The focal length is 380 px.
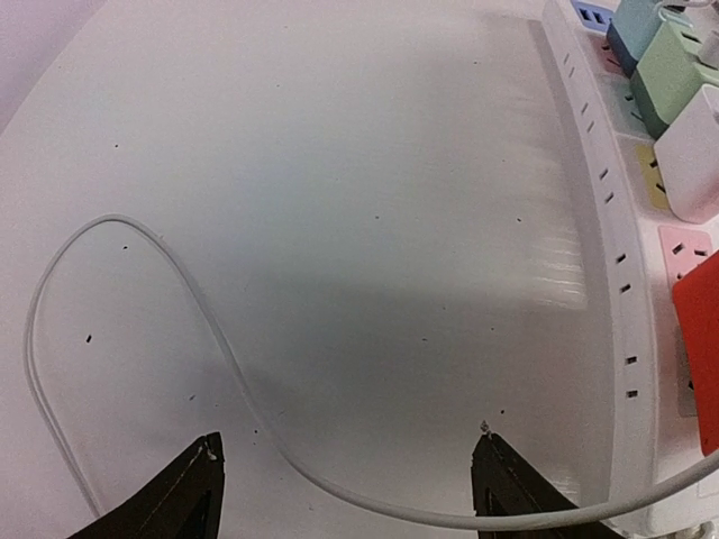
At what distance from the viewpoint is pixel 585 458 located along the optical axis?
118 mm

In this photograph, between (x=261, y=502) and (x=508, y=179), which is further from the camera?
(x=508, y=179)

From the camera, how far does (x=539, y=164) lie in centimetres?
16.9

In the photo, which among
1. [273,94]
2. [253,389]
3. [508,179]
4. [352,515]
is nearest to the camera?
[352,515]

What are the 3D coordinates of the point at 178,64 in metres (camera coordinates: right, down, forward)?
(-0.121, -0.141, 0.228)

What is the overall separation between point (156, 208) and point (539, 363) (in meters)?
0.193

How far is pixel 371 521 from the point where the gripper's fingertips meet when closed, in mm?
51

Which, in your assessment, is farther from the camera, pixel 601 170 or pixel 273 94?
pixel 273 94

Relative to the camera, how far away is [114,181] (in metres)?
0.193

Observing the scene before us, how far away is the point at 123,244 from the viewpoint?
0.575 feet

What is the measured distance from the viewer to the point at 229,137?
0.193 meters

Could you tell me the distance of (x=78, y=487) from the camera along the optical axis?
129mm

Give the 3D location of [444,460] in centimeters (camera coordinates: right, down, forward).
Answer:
(3.5, 7.3, 12.6)

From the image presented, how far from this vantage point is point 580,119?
17.3cm

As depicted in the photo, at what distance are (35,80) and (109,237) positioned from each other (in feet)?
0.887

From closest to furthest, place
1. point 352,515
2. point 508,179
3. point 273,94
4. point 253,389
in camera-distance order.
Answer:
point 352,515 < point 253,389 < point 508,179 < point 273,94

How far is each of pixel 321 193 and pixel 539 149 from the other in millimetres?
112

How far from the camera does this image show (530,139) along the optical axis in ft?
0.574

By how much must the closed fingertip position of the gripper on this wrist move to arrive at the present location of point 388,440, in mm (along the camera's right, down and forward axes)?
(15, 13, 38)

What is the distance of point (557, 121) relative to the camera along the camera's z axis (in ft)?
0.585

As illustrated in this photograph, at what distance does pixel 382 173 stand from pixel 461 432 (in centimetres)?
11.7

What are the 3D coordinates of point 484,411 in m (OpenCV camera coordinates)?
(0.051, 0.056, 0.131)

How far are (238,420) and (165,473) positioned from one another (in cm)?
7.0

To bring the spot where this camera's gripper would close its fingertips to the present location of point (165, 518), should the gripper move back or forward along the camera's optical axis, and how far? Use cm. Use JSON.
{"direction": "back", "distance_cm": 3.4}

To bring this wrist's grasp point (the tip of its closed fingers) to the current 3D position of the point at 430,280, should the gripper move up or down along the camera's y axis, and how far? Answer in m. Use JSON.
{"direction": "up", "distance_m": 0.046}

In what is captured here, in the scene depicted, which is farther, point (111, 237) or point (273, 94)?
point (273, 94)
